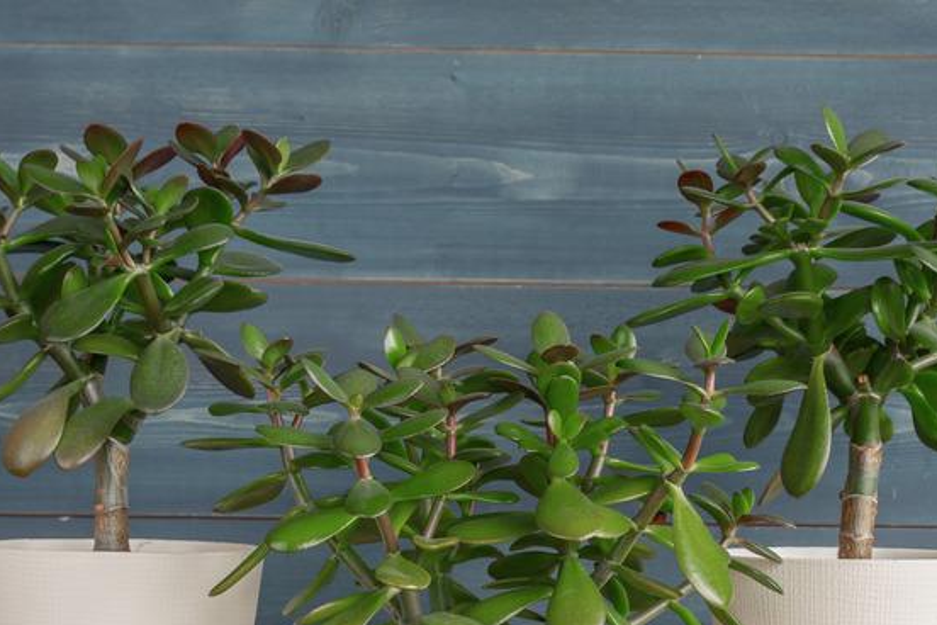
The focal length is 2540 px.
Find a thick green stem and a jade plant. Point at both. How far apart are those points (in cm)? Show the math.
Thick green stem: pixel (632, 542), depth ≈ 136.6 cm
Jade plant: pixel (496, 501), depth ≈ 139.3 cm
Offset across the image ≈ 7.6 cm
Depth offset = 139.3 - 136.6 = 2.7 cm
Distance = √(offset across the image² + depth offset²) = √(7.6² + 2.7²) = 8.1 cm
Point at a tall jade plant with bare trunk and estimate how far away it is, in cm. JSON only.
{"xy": [858, 315], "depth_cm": 144.1}
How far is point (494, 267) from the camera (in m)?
1.676
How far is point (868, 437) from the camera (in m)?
1.468
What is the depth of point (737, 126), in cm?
167.4
